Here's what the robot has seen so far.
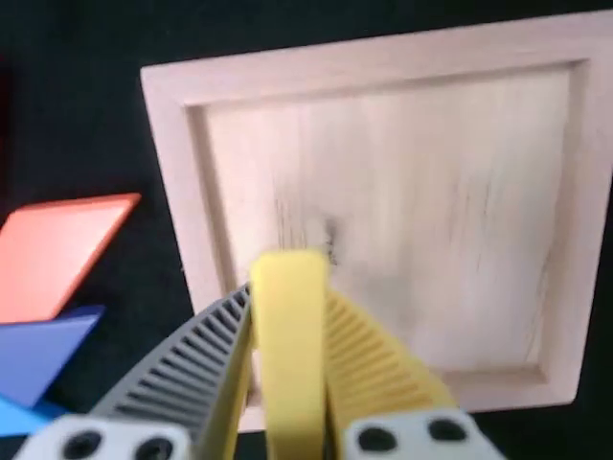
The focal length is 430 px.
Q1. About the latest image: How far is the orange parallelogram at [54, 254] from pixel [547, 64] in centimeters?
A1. approx. 14.2 centimeters

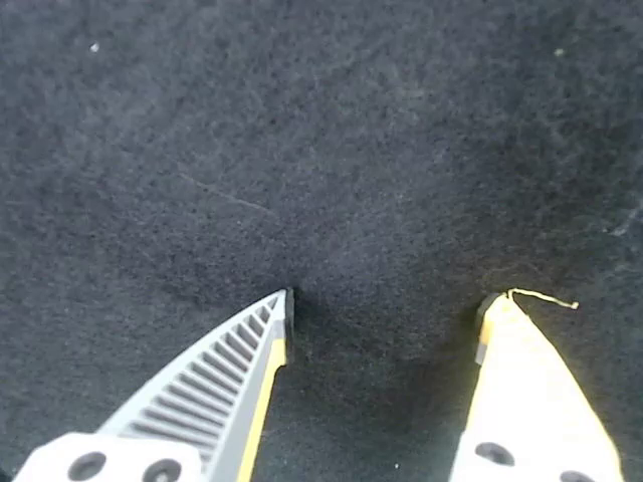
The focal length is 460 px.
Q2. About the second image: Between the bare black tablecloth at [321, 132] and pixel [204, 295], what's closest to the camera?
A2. the bare black tablecloth at [321, 132]

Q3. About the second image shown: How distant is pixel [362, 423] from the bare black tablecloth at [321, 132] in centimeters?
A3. approx. 9.9 centimeters

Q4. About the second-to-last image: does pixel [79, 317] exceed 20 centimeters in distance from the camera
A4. no

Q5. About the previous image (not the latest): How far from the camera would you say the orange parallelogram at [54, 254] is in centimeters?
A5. approx. 12.8 centimeters

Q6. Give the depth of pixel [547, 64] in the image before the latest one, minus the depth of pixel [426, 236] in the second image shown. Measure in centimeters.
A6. -2.2 centimeters

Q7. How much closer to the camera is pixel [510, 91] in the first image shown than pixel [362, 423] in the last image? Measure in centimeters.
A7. 4.8 centimeters

